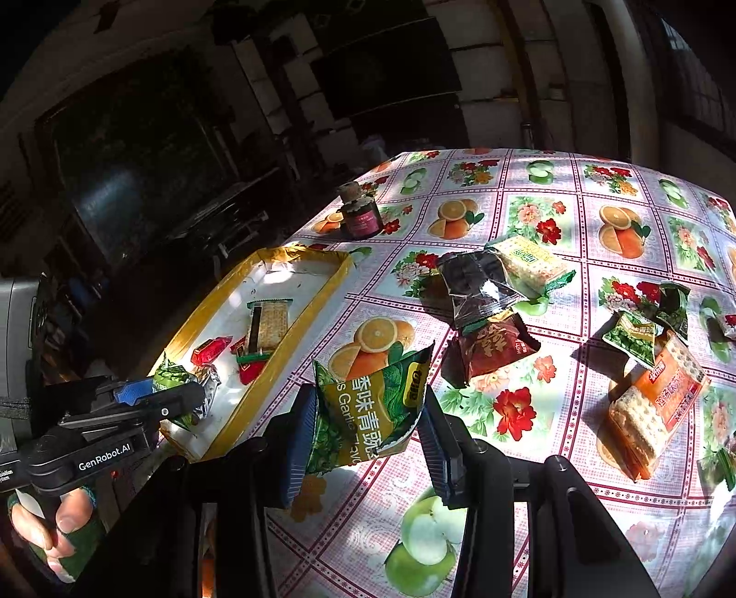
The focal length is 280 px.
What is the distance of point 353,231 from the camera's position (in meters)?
0.446

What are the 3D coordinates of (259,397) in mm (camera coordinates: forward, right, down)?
(247, -98, 75)

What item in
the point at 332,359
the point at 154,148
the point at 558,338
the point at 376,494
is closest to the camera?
the point at 376,494

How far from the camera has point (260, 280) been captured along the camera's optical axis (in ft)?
1.461

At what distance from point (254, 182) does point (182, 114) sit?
202.5 cm

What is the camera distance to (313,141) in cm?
257.7

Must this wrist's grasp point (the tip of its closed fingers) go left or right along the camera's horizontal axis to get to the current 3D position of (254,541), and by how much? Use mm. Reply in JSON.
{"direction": "left", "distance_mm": 25}

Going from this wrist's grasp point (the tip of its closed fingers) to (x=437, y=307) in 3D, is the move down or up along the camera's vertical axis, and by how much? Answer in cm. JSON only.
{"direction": "up", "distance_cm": 4.7}

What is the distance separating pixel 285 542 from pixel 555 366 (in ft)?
0.828

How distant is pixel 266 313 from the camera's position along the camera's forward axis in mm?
332

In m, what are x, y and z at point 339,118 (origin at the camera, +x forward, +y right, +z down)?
(2.256, -0.234, -1.945)

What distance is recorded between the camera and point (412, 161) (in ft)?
1.827

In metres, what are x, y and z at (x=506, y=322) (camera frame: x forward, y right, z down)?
(0.208, 0.115, 0.004)

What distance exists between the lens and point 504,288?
0.227 m

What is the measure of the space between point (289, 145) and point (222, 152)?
3.281 feet

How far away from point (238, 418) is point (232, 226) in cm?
174.4

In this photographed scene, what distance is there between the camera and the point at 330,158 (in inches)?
107.14

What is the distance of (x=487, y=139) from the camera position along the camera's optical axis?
1.845m

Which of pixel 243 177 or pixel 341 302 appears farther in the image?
pixel 243 177

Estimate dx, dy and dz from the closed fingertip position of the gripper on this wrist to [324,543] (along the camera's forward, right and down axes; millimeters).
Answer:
(22, -29, 122)

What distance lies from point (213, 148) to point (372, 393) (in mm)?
3741

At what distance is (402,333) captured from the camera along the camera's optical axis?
276 mm

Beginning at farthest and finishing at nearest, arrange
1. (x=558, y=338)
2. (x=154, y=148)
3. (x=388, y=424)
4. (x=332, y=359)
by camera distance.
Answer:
(x=154, y=148)
(x=332, y=359)
(x=558, y=338)
(x=388, y=424)

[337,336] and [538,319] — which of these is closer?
[538,319]

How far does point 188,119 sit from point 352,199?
3.479 m

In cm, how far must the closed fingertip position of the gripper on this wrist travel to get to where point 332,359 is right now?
15.6

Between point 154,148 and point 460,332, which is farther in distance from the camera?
point 154,148
